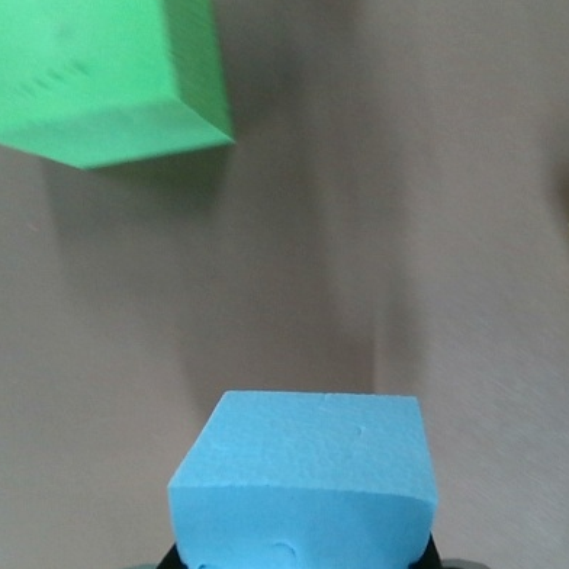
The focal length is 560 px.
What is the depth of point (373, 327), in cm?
21.4
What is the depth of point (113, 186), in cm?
21.2
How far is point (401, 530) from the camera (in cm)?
11.9
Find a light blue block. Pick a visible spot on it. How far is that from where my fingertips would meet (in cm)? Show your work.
Where the fingertips would meet: at (309, 532), depth ≈ 16.4 cm
Light blue block: at (302, 492), depth ≈ 11.9 cm
Ahead = object depth − fingertip depth = 11.9 − 16.4 = -4.5 cm
Right of the fingertips ≈ 0.2 cm
Down from the fingertips ≈ -2.5 cm
Distance = √(ahead² + right² + down²) = √((-4.5)² + 0.2² + (-2.5)²) = 5.2 cm
